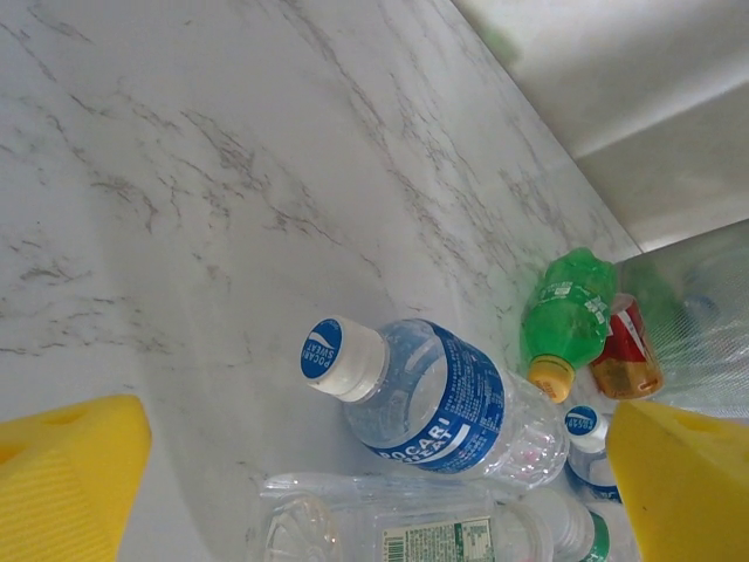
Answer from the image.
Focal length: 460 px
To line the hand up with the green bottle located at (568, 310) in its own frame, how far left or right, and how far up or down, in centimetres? 14 to the right, then 12 down
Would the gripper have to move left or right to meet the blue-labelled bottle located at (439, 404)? right
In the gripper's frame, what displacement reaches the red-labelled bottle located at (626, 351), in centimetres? 24 to the right, then 20 down, then 28 forward
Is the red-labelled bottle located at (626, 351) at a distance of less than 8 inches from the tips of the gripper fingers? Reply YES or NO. NO
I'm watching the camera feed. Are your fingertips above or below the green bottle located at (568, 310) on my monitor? below
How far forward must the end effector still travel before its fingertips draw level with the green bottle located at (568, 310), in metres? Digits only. 0.23
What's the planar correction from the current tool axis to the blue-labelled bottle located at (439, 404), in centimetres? 2 to the right, then 6 down
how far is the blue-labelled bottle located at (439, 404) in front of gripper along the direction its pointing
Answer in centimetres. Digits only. 7
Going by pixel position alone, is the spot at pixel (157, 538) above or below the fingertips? below
